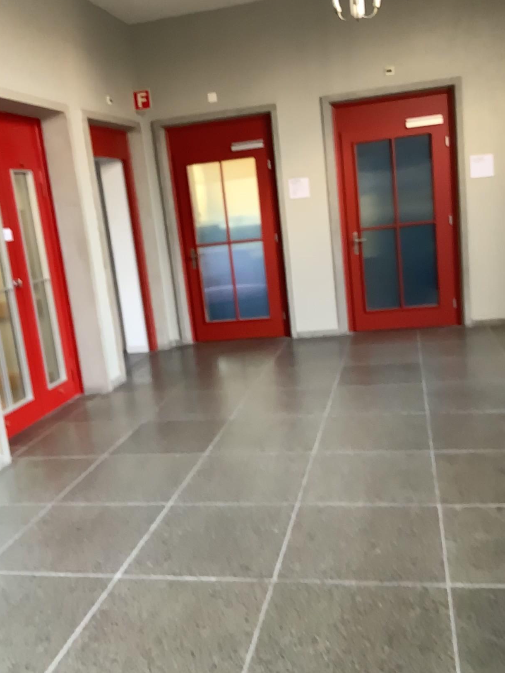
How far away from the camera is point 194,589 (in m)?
2.74

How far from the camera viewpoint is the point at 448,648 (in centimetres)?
225

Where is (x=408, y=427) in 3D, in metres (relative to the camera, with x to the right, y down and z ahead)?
(1.00, 0.58, 4.27)

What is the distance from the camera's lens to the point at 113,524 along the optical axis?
3.38m

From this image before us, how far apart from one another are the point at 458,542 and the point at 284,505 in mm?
882

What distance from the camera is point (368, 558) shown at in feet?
9.29

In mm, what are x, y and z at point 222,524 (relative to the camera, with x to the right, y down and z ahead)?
(-148, 914, 3259)

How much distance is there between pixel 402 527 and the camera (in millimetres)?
3057

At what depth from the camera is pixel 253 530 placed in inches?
125

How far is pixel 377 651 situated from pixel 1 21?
14.6 feet

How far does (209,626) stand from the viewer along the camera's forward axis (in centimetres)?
248

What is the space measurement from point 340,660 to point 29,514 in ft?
6.59

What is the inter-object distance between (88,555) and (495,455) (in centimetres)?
223

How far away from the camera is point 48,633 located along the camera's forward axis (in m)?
2.55

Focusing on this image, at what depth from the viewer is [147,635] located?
247 cm

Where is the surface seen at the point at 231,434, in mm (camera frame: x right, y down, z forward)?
(-141, 651, 4457)
